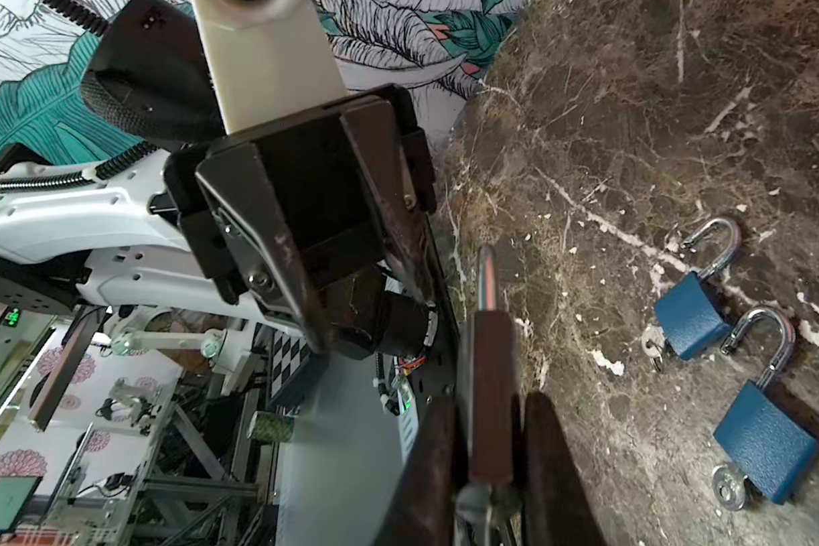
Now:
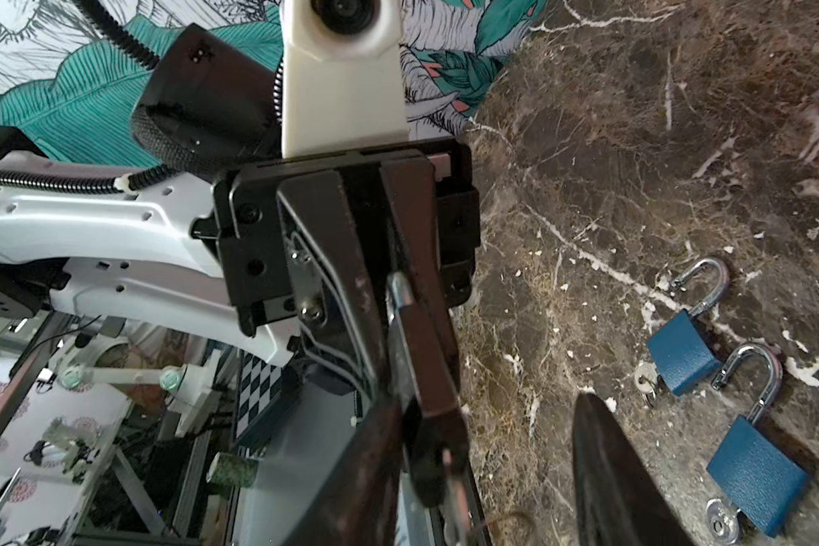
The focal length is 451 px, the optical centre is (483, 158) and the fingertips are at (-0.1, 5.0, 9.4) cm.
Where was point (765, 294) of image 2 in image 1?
[779, 254]
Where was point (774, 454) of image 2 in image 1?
[783, 421]
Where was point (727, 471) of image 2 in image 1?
[734, 438]
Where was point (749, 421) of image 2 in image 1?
[758, 387]
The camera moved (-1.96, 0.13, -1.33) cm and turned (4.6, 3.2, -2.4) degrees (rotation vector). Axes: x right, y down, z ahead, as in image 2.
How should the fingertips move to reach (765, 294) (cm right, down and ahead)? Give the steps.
Same point in image 1: (779, 254)
Lens distortion: small
With the camera's turn undone = (779, 254) rotated by (-4.6, -3.2, 2.4) degrees = (745, 300)
Shift in x = 745 - 765 = -20 px
Pixels from centre = 745 - 483 = 262 px
Depth = (focal length * move right - pixels from centre * move ahead) / shift = (451 * (-1.96) - 262 * (-1.33)) / (-20) = (-883.96 - (-348.46)) / (-20) = -535.5 / (-20) = 26.8 cm
Right of the camera ≈ 16.8 cm
Down from the camera ≈ 7.5 cm
From the fingertips = (right, down, depth) - fingertips = (16.8, 7.5, 26.8) - (-0.1, 5.0, 9.4) = (16.9, 2.5, 17.4) cm
Is that point where the fingertips would close? no
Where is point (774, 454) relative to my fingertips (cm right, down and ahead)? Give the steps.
Same point in image 1: (783, 421)
Lens distortion: small
With the camera's turn undone = (783, 421) rotated by (-4.6, -3.2, 2.4) degrees = (750, 474)
Shift in x = 750 - 774 = -24 px
Pixels from centre = 750 - 483 = 267 px
Depth = (focal length * move right - pixels from centre * move ahead) / shift = (451 * (-1.96) - 267 * (-1.33)) / (-24) = (-883.96 - (-355.11)) / (-24) = -528.85 / (-24) = 22.0 cm
Right of the camera ≈ 14.3 cm
Down from the camera ≈ 13.5 cm
From the fingertips = (right, down, depth) - fingertips = (14.3, 13.5, 22.0) - (-0.1, 5.0, 9.4) = (14.4, 8.5, 12.6) cm
Is that point where the fingertips would close? no
